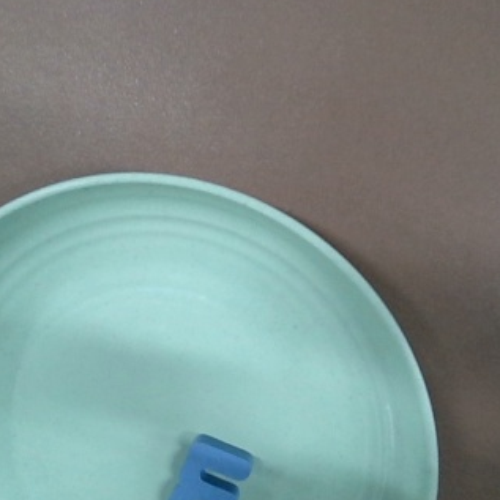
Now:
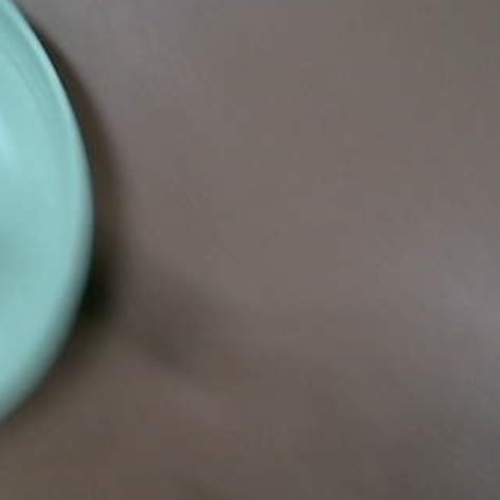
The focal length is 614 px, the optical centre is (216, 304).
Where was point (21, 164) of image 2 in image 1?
[315, 361]
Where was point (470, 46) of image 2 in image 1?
out of view
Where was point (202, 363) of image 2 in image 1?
out of view
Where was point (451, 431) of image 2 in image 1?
out of view
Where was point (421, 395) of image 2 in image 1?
out of view
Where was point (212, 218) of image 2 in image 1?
out of view
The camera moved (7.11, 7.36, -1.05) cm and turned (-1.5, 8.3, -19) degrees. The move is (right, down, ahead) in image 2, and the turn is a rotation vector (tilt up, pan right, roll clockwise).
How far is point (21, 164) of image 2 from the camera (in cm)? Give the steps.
Match in image 1: (315, 361)
Lens distortion: small
Corrected for the turn = (315, 361) rotated by (1.5, -8.3, 19) degrees = (206, 359)
Parallax in y = 359 - 164 = 195 px
Pixels from centre = 359 - 304 = 55 px
Depth = (focal length × move down - pixels from centre × move ahead) / parallax = (614 × 7.36 - 55 × (-1.05)) / 195 = (4519.04 - (-57.75)) / 195 = 4576.79 / 195 = 23.5 cm
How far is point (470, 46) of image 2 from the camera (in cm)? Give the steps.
Match in image 1: out of view, so can't triangulate
Depth by eye ≈ 22.4 cm
